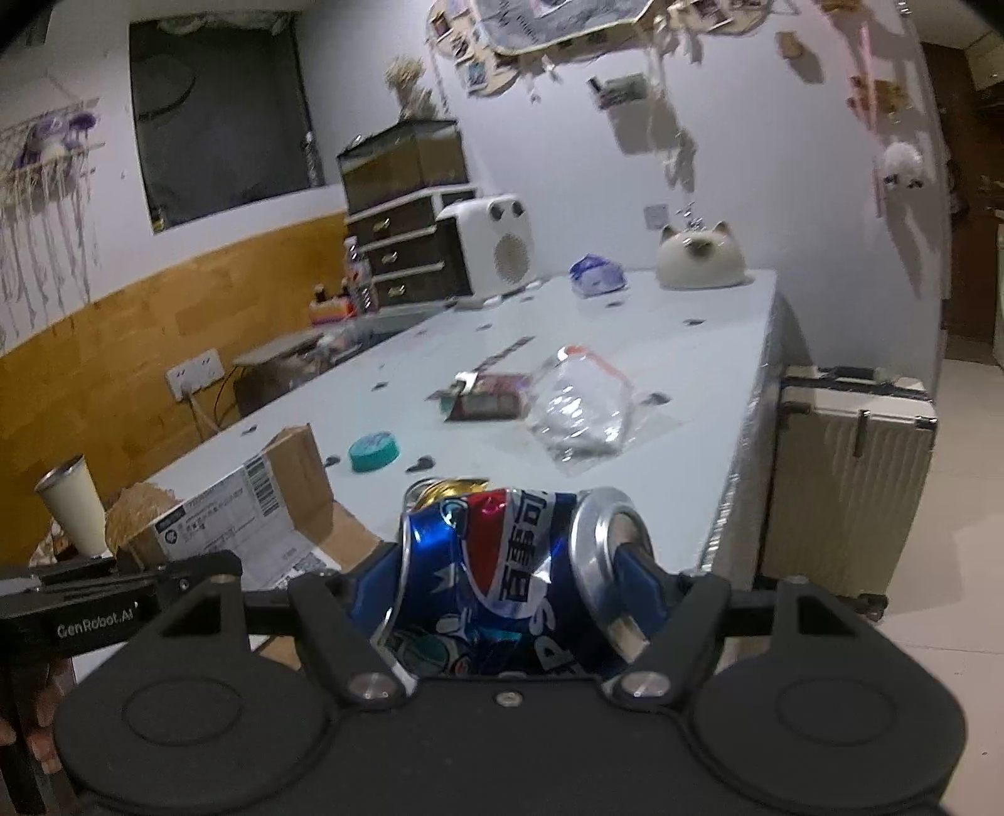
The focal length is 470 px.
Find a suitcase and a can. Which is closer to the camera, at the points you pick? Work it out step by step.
Suitcase: pixel (855, 437), depth ≈ 70.0 cm
Can: pixel (507, 576), depth ≈ 12.0 cm
Depths: 12.0 < 70.0
Closer: can
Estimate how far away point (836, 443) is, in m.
0.729
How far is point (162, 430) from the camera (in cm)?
99.5
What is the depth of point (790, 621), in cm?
6.8
